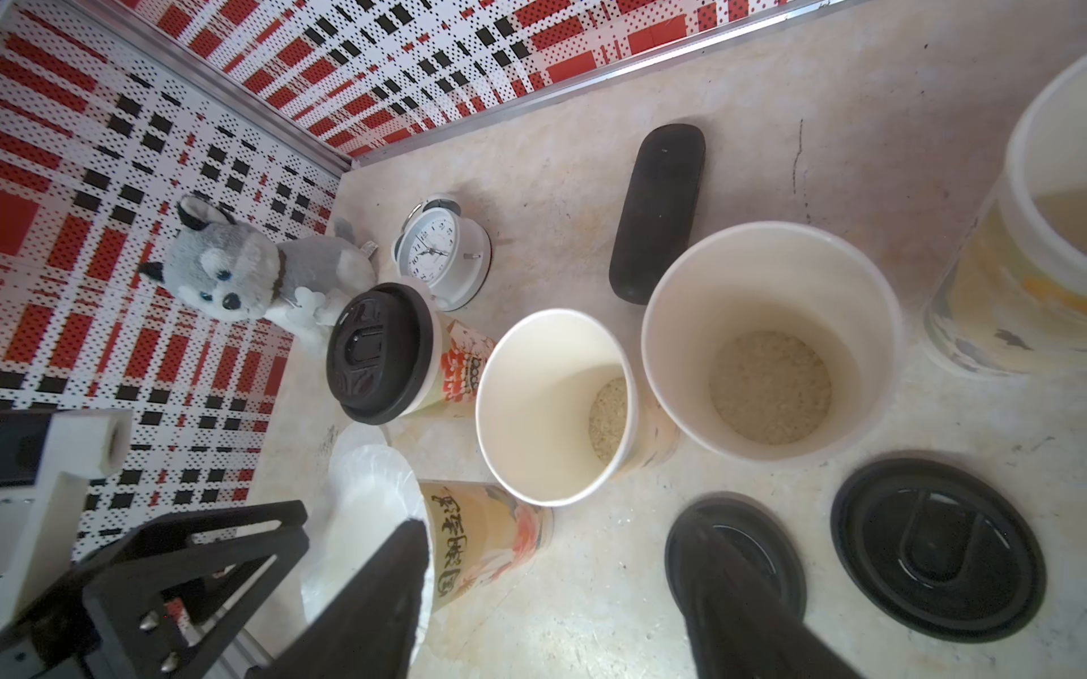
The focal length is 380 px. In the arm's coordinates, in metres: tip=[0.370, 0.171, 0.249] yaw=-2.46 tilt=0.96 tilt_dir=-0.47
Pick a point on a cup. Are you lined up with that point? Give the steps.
Cup: pixel (756, 258)
Where the gripper would land if lowered straight down: (708, 517)
Error right in the picture ~ 0.059 m
Error up in the picture ~ 0.105 m
Picture right, in the arm's axes = (cos(yaw), sin(yaw)) = (cos(-2.46), sin(-2.46)) = (-0.777, -0.630)
Picture up, in the arm's axes = (-sin(yaw), cos(yaw)) = (0.630, -0.777)
Move = error right * picture right + error up * picture up = 0.059 * (-0.777, -0.630) + 0.105 * (0.630, -0.777) = (0.020, -0.119) m
Target = tip + move = (0.370, 0.171) + (0.020, -0.119) = (0.390, 0.052) m
Length of the move = sqrt(0.020**2 + (-0.119)**2) = 0.121 m
Lined up (within 0.02 m)? 0.121 >= 0.02, so no
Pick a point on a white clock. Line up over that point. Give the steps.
White clock: pixel (443, 246)
Where the gripper would land if lowered straight down: (708, 517)
Error right in the picture ~ -0.255 m
Error up in the picture ~ 0.276 m
Picture right, in the arm's axes = (cos(yaw), sin(yaw)) = (cos(-2.46), sin(-2.46)) = (-0.777, -0.630)
Picture up, in the arm's axes = (-sin(yaw), cos(yaw)) = (0.630, -0.777)
Move = error right * picture right + error up * picture up = -0.255 * (-0.777, -0.630) + 0.276 * (0.630, -0.777) = (0.372, -0.054) m
Target = tip + move = (0.370, 0.171) + (0.372, -0.054) = (0.742, 0.117) m
Length of the move = sqrt(0.372**2 + (-0.054)**2) = 0.376 m
Lined up to begin with (within 0.02 m)? 0.376 >= 0.02, so no
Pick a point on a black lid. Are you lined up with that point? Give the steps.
Black lid: pixel (382, 333)
Where the gripper would land if lowered straight down: (708, 517)
Error right in the picture ~ -0.159 m
Error up in the picture ~ 0.104 m
Picture right, in the arm's axes = (cos(yaw), sin(yaw)) = (cos(-2.46), sin(-2.46)) = (-0.777, -0.630)
Picture up, in the arm's axes = (-sin(yaw), cos(yaw)) = (0.630, -0.777)
Move = error right * picture right + error up * picture up = -0.159 * (-0.777, -0.630) + 0.104 * (0.630, -0.777) = (0.189, 0.019) m
Target = tip + move = (0.370, 0.171) + (0.189, 0.019) = (0.559, 0.190) m
Length of the move = sqrt(0.189**2 + 0.019**2) = 0.190 m
Lined up (within 0.02 m)? 0.190 >= 0.02, so no
